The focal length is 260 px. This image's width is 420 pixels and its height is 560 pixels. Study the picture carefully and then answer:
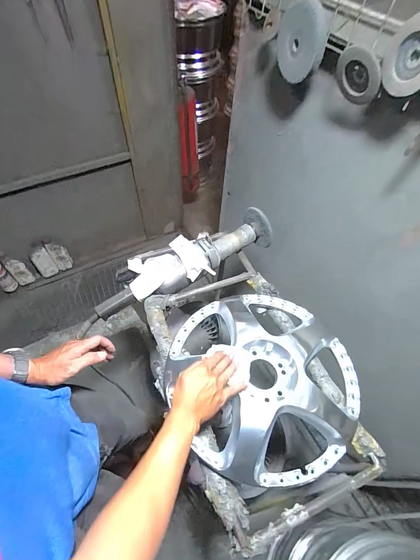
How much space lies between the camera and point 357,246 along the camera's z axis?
2.398ft

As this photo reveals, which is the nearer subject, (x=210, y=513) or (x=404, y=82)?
(x=404, y=82)

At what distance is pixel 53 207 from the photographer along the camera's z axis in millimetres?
1433

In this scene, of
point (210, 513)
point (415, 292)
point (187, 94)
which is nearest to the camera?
point (415, 292)

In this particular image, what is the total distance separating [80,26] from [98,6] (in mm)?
87

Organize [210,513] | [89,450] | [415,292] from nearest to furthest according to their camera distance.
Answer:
[89,450]
[415,292]
[210,513]

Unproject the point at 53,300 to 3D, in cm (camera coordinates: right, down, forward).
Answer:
(-89.6, 13.2, 146.8)

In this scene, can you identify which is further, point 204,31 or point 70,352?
point 204,31

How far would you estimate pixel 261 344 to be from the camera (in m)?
0.604

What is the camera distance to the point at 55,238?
58.76 inches

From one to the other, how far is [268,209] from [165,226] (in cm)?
97.2

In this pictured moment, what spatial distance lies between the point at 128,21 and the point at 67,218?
856mm

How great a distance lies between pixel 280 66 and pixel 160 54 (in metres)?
0.714

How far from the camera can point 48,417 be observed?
1.073ft

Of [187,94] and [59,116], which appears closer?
[59,116]

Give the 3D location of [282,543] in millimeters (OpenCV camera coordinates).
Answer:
(255, 928, 801)

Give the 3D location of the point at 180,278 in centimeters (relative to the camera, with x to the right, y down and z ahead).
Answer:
(-8.3, 0.4, 71.8)

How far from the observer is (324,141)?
0.759 meters

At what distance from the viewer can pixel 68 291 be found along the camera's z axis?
4.936 feet

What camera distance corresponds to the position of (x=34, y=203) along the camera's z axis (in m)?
1.395

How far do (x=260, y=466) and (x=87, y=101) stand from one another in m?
1.439

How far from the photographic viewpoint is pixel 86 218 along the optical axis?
151.0 centimetres

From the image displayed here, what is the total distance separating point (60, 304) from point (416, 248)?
1.585m
